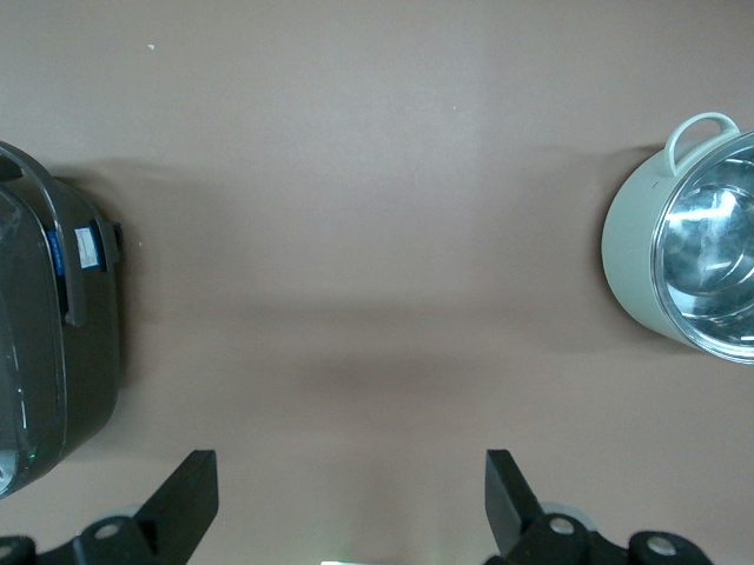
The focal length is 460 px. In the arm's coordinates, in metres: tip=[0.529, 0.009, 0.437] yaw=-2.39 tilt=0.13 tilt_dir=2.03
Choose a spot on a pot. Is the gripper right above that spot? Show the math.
Pot: at (660, 253)
Where the gripper would land: (385, 262)
Gap right in the image ≈ 0.282 m
Gap up in the image ≈ 0.027 m
Image right, in the arm's axes = (cos(yaw), sin(yaw)) = (cos(-2.39), sin(-2.39)) = (-0.731, -0.683)
Image up, in the arm's axes = (-sin(yaw), cos(yaw)) = (0.683, -0.731)
Move = gap right × image right + gap up × image up = 0.282 × (-0.731, -0.683) + 0.027 × (0.683, -0.731) = (-0.188, -0.212) m
Goal = tip + move = (0.529, 0.009) + (-0.188, -0.212) = (0.341, -0.203) m
Length of the move = √((-0.188)² + (-0.212)²) = 0.283 m
Lined up (within 0.02 m)? 0.283 ≥ 0.02, so no
